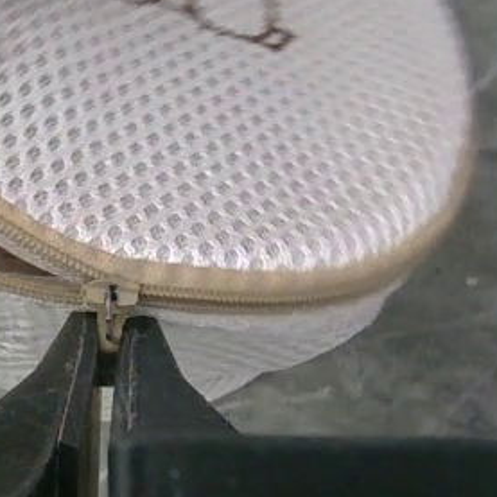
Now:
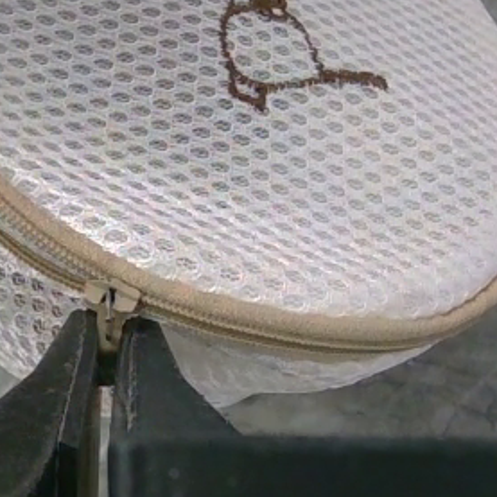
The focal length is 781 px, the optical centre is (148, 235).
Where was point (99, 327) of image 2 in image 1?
on the gripper
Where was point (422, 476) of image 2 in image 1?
on the gripper
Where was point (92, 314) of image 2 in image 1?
on the gripper
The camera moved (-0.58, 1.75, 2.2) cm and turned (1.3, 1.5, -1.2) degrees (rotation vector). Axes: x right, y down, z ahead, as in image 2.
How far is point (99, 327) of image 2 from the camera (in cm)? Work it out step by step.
Match in image 1: it moves with the camera, so can't triangulate
Depth ~ 13.4 cm
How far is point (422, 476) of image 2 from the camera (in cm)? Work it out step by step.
Match in image 1: it moves with the camera, so can't triangulate
Depth ~ 3.3 cm
